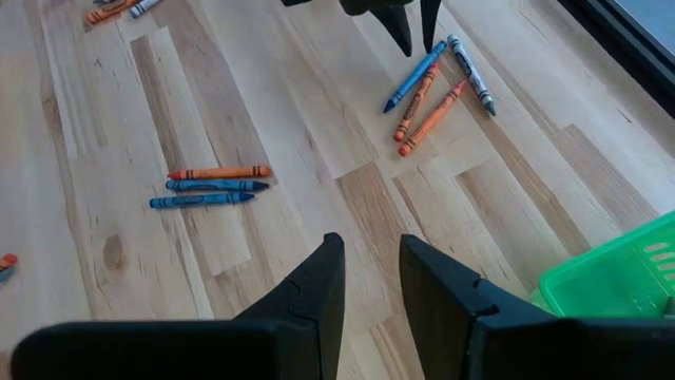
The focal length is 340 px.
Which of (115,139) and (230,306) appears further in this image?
(115,139)

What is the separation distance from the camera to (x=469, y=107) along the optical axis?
0.30m

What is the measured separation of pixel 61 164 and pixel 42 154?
0.03 metres

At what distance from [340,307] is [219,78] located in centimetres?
31.6

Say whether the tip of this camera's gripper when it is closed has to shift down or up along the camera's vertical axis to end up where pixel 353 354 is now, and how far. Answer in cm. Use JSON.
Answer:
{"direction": "down", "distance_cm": 10.1}

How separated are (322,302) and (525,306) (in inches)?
1.48

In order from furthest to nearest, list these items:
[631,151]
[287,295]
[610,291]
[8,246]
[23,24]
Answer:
[23,24]
[8,246]
[631,151]
[610,291]
[287,295]

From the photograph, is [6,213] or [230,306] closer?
[230,306]

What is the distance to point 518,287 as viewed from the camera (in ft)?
0.83

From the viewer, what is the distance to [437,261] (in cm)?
8.4

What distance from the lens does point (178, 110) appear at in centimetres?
33.3

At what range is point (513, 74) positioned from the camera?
0.31 metres

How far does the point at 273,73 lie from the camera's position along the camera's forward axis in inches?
13.25

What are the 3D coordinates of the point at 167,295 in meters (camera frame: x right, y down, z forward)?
(-0.143, 0.085, 0.275)

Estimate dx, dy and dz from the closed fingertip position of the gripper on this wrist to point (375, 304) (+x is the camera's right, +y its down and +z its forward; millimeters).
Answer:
(14, 68, 149)

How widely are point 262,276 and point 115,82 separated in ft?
0.86

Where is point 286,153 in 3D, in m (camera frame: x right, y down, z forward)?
(-0.051, -0.033, 0.307)

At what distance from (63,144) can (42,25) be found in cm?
16.8

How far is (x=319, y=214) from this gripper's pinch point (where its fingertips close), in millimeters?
179

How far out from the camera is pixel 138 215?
301 mm

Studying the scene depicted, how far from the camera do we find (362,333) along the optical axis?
0.25 meters

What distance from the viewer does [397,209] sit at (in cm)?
28.0

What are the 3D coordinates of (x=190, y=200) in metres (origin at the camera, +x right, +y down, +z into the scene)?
(-0.133, 0.008, 0.296)

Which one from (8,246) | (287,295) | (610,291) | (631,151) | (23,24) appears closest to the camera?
(287,295)

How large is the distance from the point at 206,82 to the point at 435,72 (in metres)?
0.22

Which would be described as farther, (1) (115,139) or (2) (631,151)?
(1) (115,139)

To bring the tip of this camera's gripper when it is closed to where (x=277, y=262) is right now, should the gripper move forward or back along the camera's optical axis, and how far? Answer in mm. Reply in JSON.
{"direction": "forward", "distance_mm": 167}
